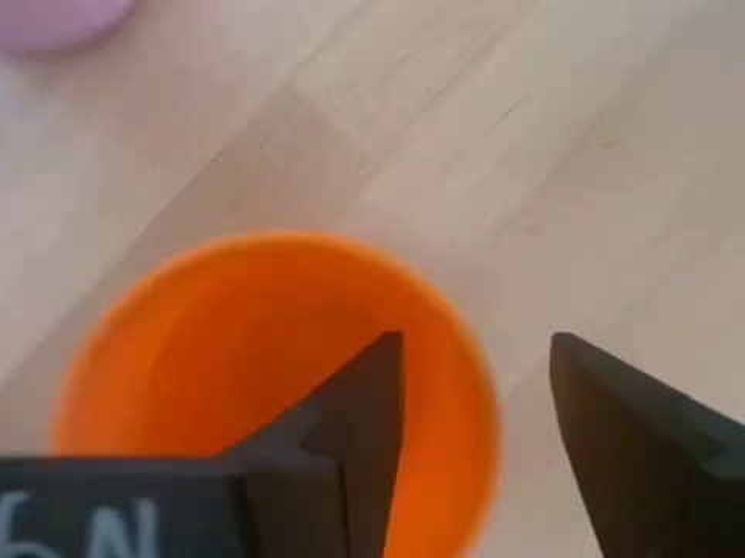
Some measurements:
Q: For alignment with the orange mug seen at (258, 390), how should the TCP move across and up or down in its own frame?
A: Left by 0.066 metres; down by 0.040 metres.
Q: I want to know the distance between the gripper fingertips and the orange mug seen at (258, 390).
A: Roughly 0.093 metres.
